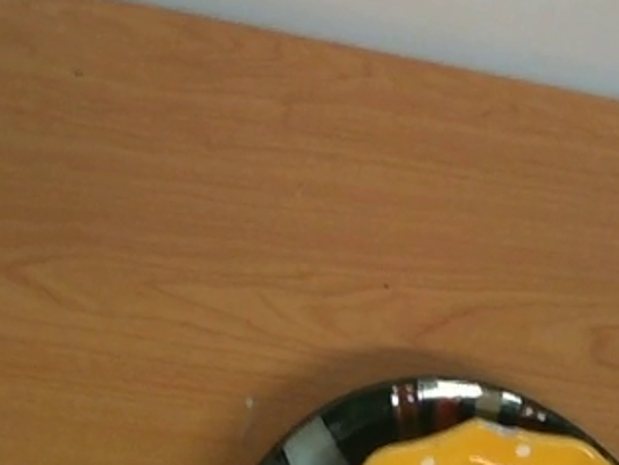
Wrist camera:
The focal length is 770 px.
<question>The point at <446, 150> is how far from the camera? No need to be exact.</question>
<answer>That's 49 cm.</answer>
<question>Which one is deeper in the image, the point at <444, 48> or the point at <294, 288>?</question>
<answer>It would be the point at <444, 48>.</answer>
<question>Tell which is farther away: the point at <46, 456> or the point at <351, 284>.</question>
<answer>That would be the point at <351, 284>.</answer>
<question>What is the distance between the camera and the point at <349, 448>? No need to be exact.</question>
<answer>Around 34 cm.</answer>
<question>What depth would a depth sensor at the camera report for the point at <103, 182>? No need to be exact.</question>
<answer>I'd say 40 cm.</answer>
